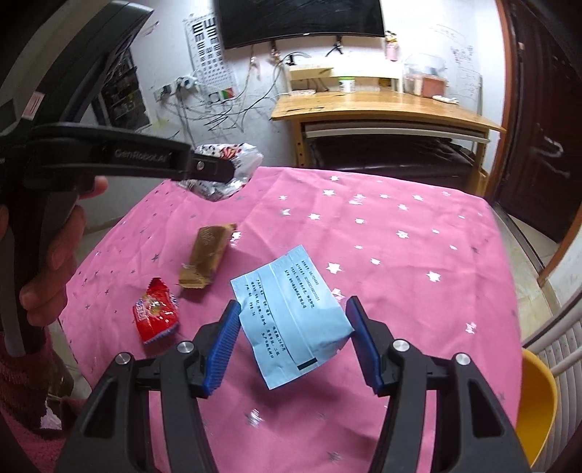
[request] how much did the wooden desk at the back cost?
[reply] Can't tell the desk's price from a photo.
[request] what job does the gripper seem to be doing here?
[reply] picking up litter from a table
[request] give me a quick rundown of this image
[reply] A black gripper reaches over a pink star-patterned tablecloth with a light blue lined piece and several wrappers on it, with a wooden desk, a wall-mounted screen and loose cables behind.
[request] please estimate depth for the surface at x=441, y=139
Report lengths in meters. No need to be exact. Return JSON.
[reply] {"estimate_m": 1.07}
